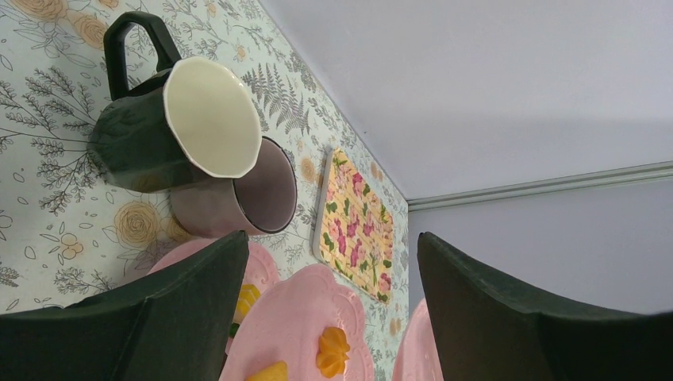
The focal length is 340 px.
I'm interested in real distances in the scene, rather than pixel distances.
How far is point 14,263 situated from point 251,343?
0.15 m

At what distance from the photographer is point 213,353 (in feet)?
0.36

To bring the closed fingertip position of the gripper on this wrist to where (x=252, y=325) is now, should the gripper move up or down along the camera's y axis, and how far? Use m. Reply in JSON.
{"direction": "down", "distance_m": 0.065}

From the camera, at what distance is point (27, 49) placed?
0.23 meters

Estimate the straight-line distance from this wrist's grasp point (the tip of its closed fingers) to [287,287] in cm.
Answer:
12.2

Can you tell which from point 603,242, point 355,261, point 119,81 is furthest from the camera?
point 603,242

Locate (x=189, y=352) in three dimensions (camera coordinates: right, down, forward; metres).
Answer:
(-0.040, 0.042, 0.090)

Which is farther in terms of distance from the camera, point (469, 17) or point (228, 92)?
point (469, 17)

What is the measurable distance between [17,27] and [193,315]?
0.27 meters

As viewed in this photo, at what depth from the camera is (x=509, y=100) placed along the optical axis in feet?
2.15

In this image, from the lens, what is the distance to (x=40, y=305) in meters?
0.22

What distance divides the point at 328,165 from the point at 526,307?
20.86 inches

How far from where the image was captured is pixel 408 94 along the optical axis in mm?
660

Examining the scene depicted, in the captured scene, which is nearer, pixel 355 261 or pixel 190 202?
pixel 190 202

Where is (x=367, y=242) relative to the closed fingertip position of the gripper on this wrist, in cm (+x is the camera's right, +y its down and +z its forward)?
(6.0, 7.7, 53.3)

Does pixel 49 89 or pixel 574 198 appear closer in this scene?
pixel 49 89

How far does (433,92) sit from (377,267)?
0.37 meters

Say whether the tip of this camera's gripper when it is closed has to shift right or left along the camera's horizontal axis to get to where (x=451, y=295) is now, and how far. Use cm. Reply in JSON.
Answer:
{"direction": "right", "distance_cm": 3.8}

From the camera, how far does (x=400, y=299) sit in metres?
0.82

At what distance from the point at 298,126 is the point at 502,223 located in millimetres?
658

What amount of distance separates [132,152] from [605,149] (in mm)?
928

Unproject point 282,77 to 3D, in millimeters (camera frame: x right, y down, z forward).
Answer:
(-84, -177, 516)

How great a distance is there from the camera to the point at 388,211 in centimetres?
81.8

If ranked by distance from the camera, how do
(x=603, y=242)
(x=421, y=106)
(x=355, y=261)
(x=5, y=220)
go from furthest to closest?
(x=603, y=242) → (x=421, y=106) → (x=355, y=261) → (x=5, y=220)

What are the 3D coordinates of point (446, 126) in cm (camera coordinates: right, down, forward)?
(23.4, -14.6, 73.5)

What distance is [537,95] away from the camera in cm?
64.0

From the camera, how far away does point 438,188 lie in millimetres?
972
